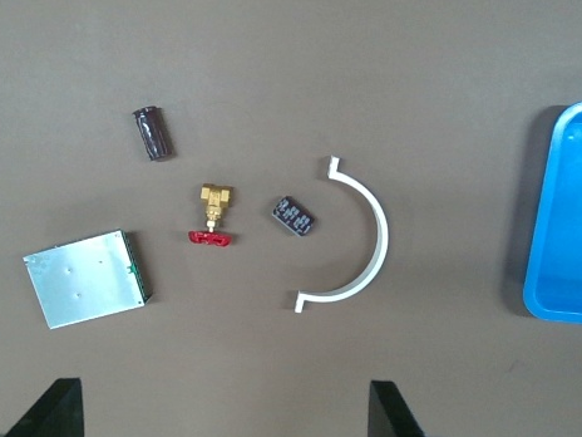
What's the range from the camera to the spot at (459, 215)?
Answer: 0.622 m.
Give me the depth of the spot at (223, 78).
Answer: 0.585 m.
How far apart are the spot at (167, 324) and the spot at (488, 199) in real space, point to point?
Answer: 0.440 m.
